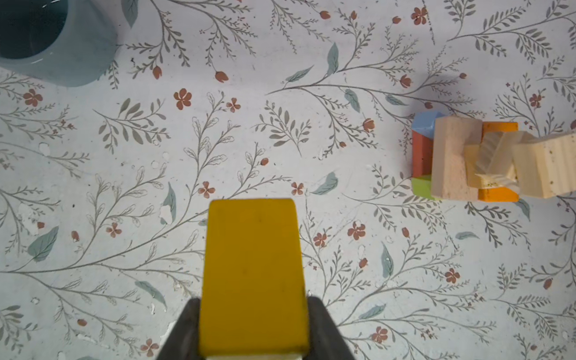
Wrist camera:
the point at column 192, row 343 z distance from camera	0.08 metres
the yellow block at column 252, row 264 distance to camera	0.09 metres
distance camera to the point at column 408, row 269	0.31 metres
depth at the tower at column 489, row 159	0.21 metres
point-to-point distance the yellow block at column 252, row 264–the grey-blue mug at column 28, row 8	0.27 metres
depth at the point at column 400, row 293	0.31 metres
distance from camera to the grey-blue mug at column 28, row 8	0.20 metres
